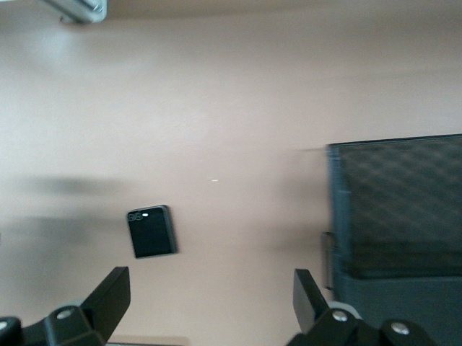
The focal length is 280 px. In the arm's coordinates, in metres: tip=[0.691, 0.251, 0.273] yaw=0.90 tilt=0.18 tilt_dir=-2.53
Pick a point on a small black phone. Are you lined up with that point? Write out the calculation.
Small black phone: pixel (149, 223)
Going straight down, the gripper lands at: (254, 199)
Gap right in the picture: about -0.177 m
Gap up in the picture: about -0.042 m
Picture right, in the arm's axes = (cos(yaw), sin(yaw)) = (cos(0.90), sin(0.90)) = (0.622, 0.783)
Picture up, in the arm's axes = (-sin(yaw), cos(yaw)) = (-0.783, 0.622)
Move = gap right * picture right + gap up * picture up = -0.177 * (0.622, 0.783) + (-0.042) * (-0.783, 0.622) = (-0.077, -0.165) m
New position = tip + move = (0.691, 0.251) + (-0.077, -0.165) = (0.614, 0.086) m
Length of the move = sqrt((-0.077)^2 + (-0.165)^2) = 0.182 m
Lined up (within 0.02 m)? 0.182 >= 0.02, so no
